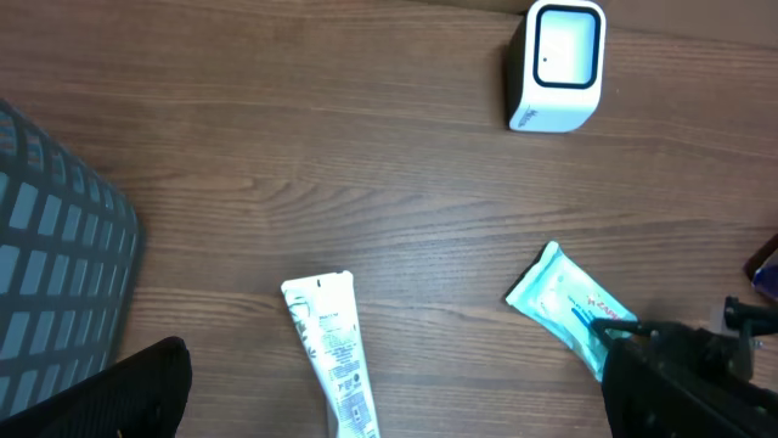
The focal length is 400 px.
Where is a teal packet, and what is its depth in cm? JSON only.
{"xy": [557, 296], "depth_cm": 41.3}
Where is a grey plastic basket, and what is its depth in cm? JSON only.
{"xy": [71, 230], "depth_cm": 26.6}
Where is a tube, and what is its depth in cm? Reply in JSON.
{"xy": [317, 296], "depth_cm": 38.3}
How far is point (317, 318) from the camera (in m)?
0.371
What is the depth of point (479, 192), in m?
0.454
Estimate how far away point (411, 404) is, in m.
0.398
